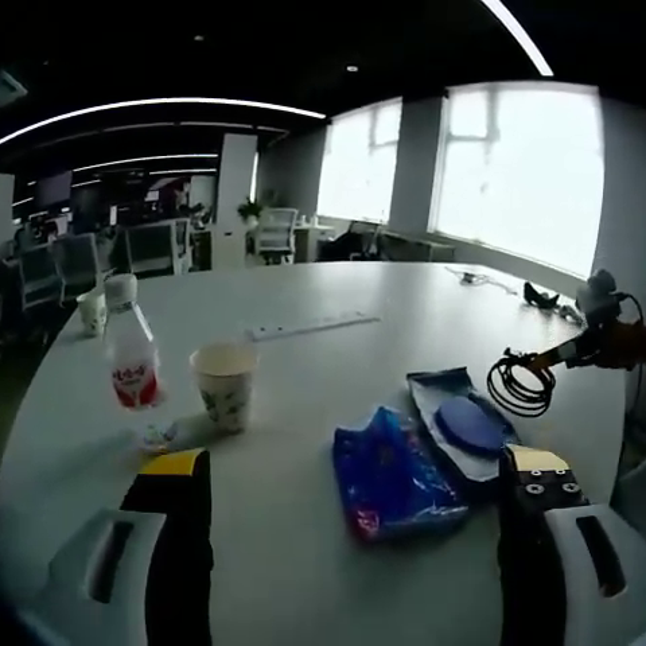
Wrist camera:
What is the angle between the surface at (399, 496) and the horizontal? 42 degrees
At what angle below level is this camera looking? 23 degrees
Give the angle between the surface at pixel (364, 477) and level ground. 8 degrees
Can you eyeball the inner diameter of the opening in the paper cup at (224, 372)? 6.0 cm
